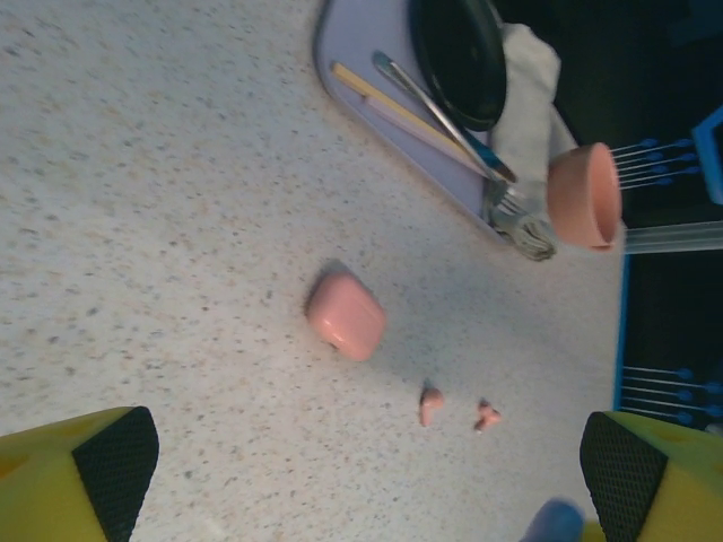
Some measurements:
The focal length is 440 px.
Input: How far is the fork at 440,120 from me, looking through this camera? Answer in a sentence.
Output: In camera coordinates, the fork at 440,120 has a depth of 37.6 cm.
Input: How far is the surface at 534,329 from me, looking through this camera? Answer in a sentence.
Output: In camera coordinates, the surface at 534,329 has a depth of 53.1 cm.
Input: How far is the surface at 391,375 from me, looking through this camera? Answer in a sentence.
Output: In camera coordinates, the surface at 391,375 has a depth of 34.1 cm.
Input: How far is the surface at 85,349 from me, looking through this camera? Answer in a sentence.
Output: In camera coordinates, the surface at 85,349 has a depth of 19.6 cm.
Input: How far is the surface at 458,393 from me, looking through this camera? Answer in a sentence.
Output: In camera coordinates, the surface at 458,393 has a depth of 40.7 cm.
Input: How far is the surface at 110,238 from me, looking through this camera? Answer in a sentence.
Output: In camera coordinates, the surface at 110,238 has a depth of 20.5 cm.
